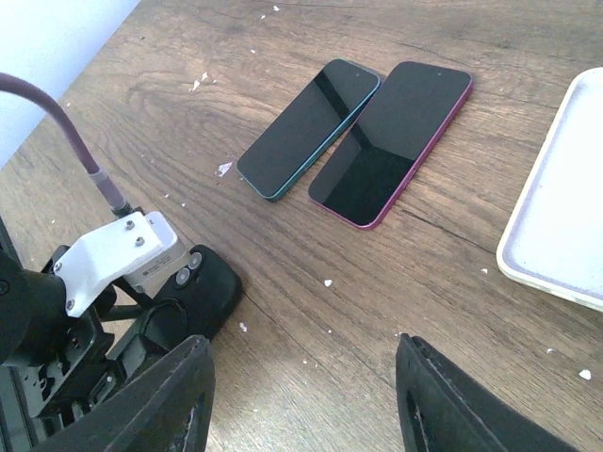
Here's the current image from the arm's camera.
[request] Let me know the depth of the dark phone near <327, 105>. In cm, please.
[reply] 33.6
[request] Let me know the depth of the white case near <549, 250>. In cm, please.
[reply] 21.3
[request] Let me know the depth of the magenta-edged phone near <417, 101>. In cm, please.
[reply] 29.1
[request] What left-right shift would put the TCP in line with the magenta-edged phone near <417, 101> (cm)?
[reply] 8.9 to the right
[request] left or right of the jaws: the white case
[reply] right
